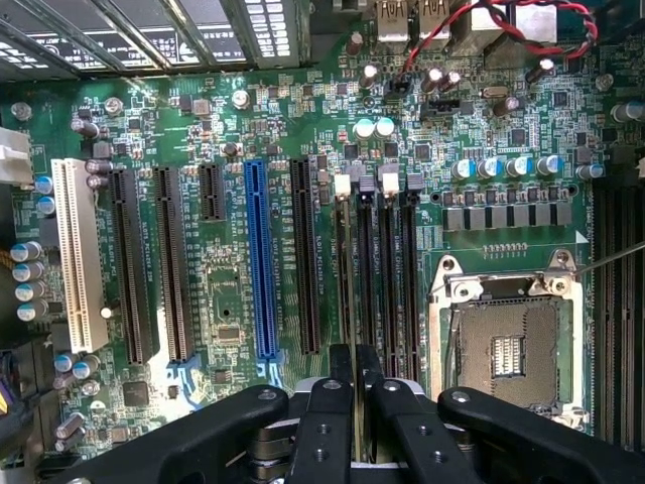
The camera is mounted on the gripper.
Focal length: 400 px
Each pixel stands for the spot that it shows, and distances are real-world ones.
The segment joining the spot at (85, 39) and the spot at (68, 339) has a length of 13 cm.
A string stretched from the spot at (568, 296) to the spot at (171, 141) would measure 20 cm.
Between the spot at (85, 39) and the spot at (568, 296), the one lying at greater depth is the spot at (568, 296).
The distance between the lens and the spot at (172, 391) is 19 cm.
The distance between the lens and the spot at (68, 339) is 18 cm.
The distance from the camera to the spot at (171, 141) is 18 cm.
